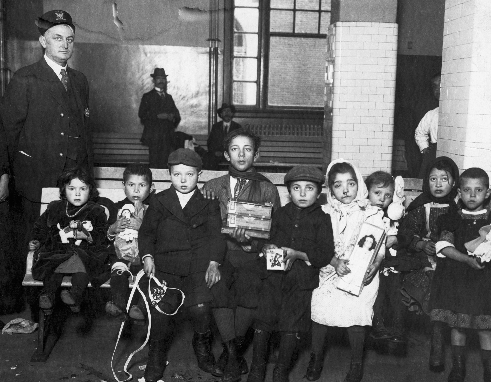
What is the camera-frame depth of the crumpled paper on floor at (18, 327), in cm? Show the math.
Edge pixels: (2, 328), (38, 326)
Actual size across the line of sight: about 26.6 cm
Apparent size = sqrt((38 - 2)^2 + (328 - 326)^2) = 36 px
Focal length: about 550 px
Distance = focal length * actual size / apparent size = 550 * 26.6 / 36 = 406.4 cm
